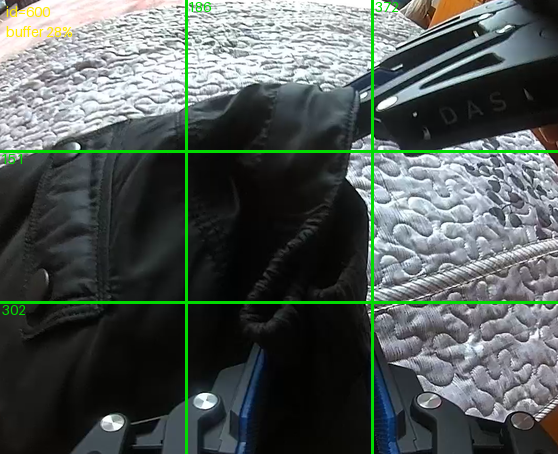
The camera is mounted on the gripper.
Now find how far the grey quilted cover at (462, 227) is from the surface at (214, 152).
233 millimeters
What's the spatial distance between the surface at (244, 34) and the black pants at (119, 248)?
430 millimeters
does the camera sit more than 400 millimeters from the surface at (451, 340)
no
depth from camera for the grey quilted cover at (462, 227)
252 millimeters
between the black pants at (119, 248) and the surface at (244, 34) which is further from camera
the surface at (244, 34)
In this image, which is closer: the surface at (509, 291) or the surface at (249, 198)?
the surface at (249, 198)
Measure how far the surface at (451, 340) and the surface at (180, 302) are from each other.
204 millimeters
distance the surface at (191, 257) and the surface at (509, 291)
272 millimeters
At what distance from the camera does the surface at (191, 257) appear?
107 millimeters
